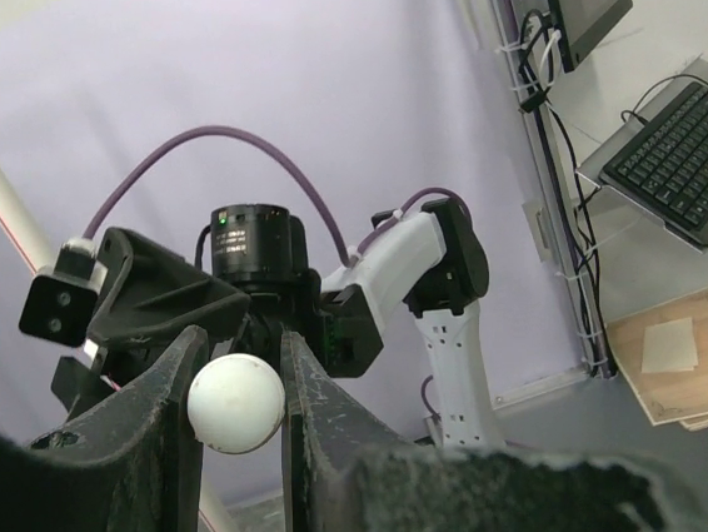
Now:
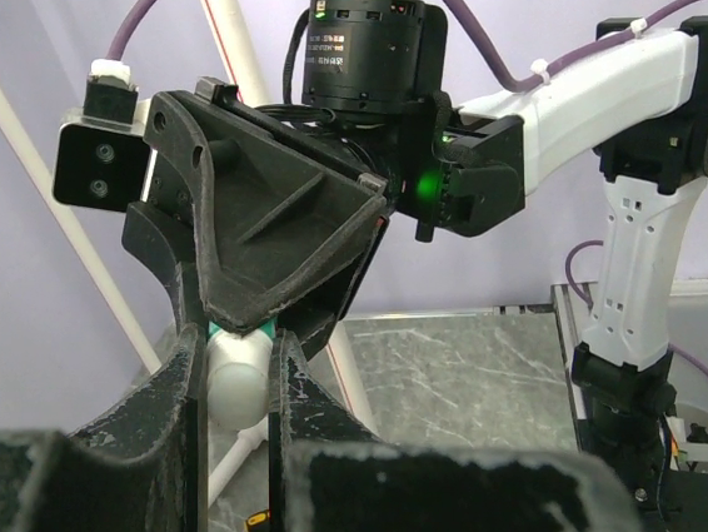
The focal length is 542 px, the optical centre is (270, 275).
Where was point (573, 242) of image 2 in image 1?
[421, 381]
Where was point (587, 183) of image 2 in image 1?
[415, 326]
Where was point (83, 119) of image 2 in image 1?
moved
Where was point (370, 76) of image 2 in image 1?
moved
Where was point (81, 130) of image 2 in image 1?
moved
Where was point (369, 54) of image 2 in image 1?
moved
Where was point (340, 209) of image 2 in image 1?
moved
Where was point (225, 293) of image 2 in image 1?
moved
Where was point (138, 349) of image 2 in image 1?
out of view
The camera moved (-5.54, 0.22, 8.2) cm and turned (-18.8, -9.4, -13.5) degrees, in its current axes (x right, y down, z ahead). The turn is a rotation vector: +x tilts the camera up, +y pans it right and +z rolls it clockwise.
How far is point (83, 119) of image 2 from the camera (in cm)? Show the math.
In image 1: it moved, so can't triangulate
Estimated depth ≈ 24.7 cm
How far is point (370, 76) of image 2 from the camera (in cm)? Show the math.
In image 1: it moved, so can't triangulate
Estimated depth ≈ 25.3 cm
